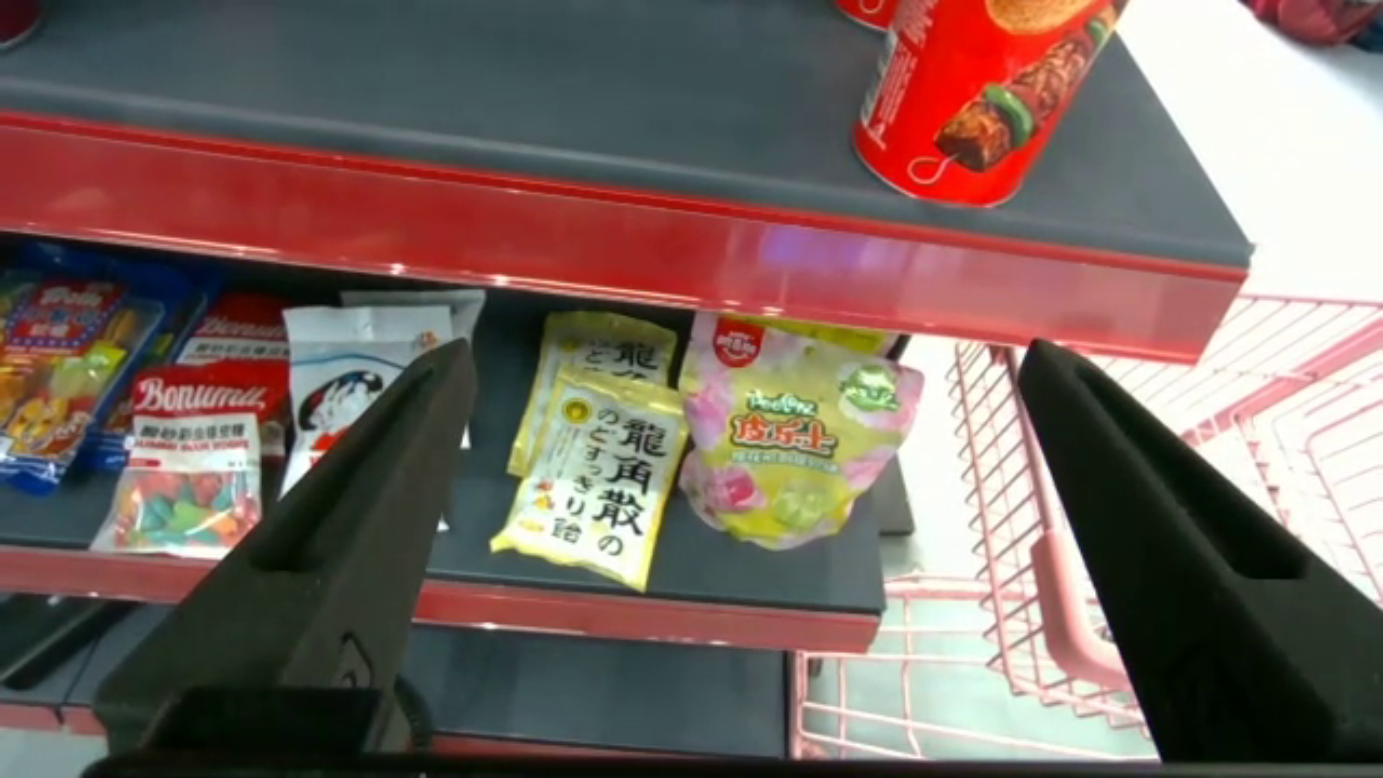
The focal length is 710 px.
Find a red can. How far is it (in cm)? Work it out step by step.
Location: (986, 61)
Endpoints: (887, 46), (1062, 115)
Size in pixels = sqrt((1062 - 887)**2 + (115 - 46)**2) = 188 px
Actual size ~ 6.2 cm
Distance = focal length * actual size / size in pixels = 710 * 6.2 / 188 = 23.4 cm
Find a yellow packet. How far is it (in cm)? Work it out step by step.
Location: (584, 521)
Endpoints: (537, 456), (668, 493)
Size in pixels = sqrt((668 - 537)**2 + (493 - 456)**2) = 136 px
Actual size ~ 11.8 cm
Distance = focal length * actual size / size in pixels = 710 * 11.8 / 136 = 61.6 cm
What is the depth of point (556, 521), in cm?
58.8
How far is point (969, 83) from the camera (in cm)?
22.2
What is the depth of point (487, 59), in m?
0.282
